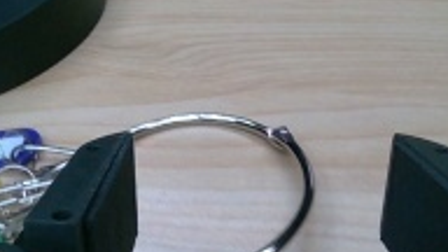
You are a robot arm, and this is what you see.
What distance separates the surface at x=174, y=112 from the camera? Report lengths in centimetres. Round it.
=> The depth of the surface at x=174, y=112 is 21 cm.
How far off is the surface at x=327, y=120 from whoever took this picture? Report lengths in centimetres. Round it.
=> The surface at x=327, y=120 is at a depth of 20 cm.
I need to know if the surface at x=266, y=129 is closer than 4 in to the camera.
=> No.
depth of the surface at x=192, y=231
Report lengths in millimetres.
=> The surface at x=192, y=231 has a depth from the camera of 167 mm.
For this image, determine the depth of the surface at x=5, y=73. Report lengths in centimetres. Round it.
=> The surface at x=5, y=73 has a depth from the camera of 23 cm.
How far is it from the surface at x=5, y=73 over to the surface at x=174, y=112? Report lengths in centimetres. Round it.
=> Measured point to point, the surface at x=5, y=73 and the surface at x=174, y=112 are 8 cm apart.
